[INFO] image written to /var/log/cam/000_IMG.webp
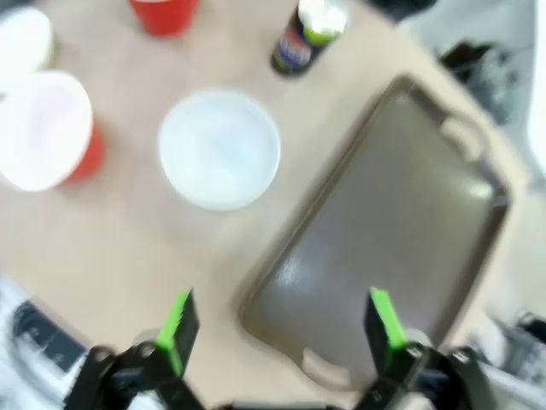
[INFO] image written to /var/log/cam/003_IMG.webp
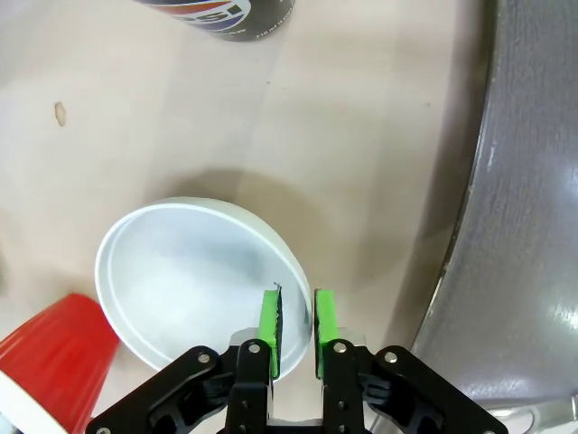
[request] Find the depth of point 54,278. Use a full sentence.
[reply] In camera coordinates, point 54,278 has a depth of 0.219 m.
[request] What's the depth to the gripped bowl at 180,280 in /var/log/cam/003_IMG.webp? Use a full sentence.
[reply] The camera is separated from the gripped bowl at 180,280 in /var/log/cam/003_IMG.webp by 0.179 m.
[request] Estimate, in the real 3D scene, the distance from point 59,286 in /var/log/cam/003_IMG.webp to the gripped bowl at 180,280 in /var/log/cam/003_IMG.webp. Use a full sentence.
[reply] The distance of point 59,286 in /var/log/cam/003_IMG.webp from the gripped bowl at 180,280 in /var/log/cam/003_IMG.webp is about 0.138 m.
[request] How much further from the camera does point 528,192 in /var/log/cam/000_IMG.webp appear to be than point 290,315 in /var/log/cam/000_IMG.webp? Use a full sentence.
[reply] Point 528,192 in /var/log/cam/000_IMG.webp sits deeper in the scene than point 290,315 in /var/log/cam/000_IMG.webp, by 0.102 m.
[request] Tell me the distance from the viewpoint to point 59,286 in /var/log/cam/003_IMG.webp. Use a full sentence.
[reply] Point 59,286 in /var/log/cam/003_IMG.webp sits 0.222 m from the camera.
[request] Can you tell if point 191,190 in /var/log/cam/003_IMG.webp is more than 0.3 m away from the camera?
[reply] no
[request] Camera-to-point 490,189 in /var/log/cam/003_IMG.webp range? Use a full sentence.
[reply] The distance from the camera to point 490,189 in /var/log/cam/003_IMG.webp is 0.156 m.
